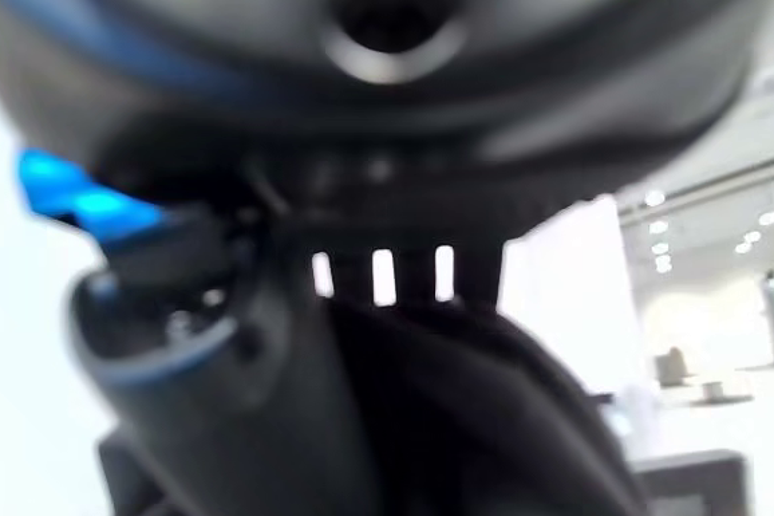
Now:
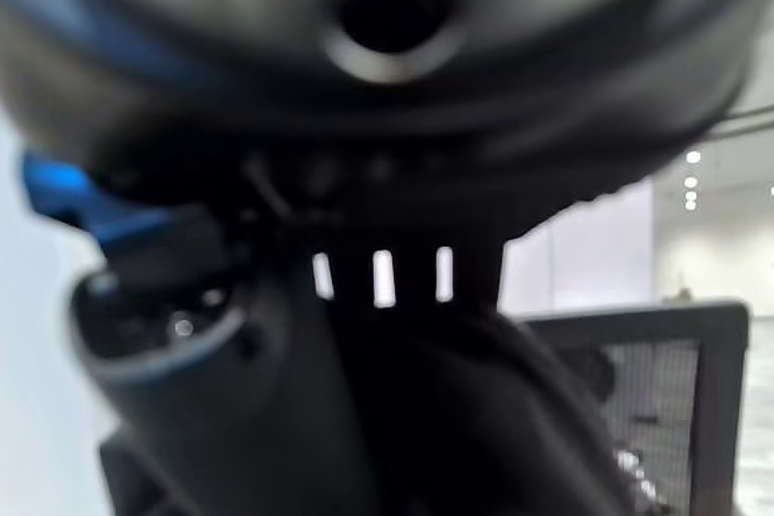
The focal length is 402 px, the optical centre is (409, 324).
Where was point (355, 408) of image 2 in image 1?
on the gripper
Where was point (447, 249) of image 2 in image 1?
on the gripper
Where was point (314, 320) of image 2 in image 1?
on the gripper
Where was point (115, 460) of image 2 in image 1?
on the gripper
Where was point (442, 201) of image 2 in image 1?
on the gripper
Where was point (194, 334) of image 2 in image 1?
on the gripper
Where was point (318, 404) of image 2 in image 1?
on the gripper
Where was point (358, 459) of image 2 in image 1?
on the gripper
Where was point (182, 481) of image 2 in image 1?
on the gripper
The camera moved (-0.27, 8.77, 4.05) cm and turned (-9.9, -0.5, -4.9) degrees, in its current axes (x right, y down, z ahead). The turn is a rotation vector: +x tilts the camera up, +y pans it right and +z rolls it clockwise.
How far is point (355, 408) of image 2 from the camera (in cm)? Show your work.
Match in image 1: it moves with the camera, so can't triangulate
Depth by eye ~ 7.3 cm
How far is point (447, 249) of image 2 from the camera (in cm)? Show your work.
Match in image 1: it moves with the camera, so can't triangulate
Depth by eye ~ 7.8 cm
